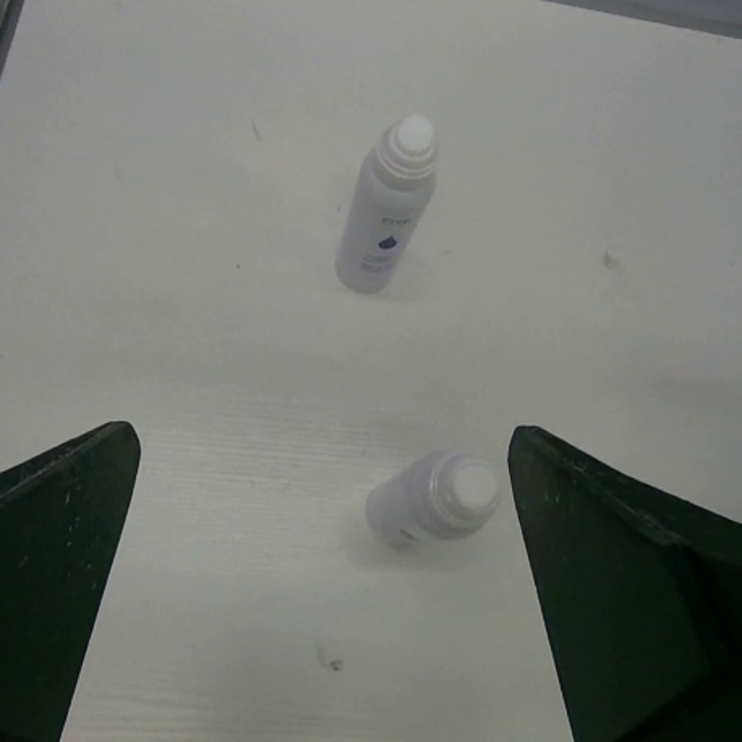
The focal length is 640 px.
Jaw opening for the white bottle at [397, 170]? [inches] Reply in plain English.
Edge to edge, the white bottle at [397, 170] spans 1.5 in.
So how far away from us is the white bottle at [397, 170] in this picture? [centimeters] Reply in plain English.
In this image, the depth of the white bottle at [397, 170] is roughly 32.7 cm.
